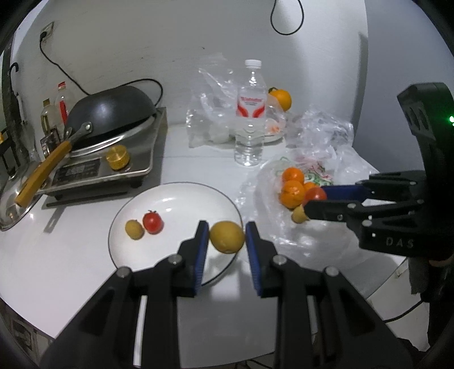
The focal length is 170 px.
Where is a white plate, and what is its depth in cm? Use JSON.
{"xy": [182, 204], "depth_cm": 26.5}
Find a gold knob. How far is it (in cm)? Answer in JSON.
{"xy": [117, 156], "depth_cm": 23.2}
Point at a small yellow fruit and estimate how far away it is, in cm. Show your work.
Position in the image: (226, 235)
Edges: (227, 220), (227, 253)
Apparent span = 253 - 220 = 33 px
Real span: about 2.4 cm
Depth = focal length * real span / apparent span = 170 * 2.4 / 33 = 12.4 cm
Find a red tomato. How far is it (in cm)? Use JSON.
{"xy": [153, 224], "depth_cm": 20.9}
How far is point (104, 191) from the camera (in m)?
0.288
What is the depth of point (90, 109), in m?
0.293
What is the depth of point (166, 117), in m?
0.610
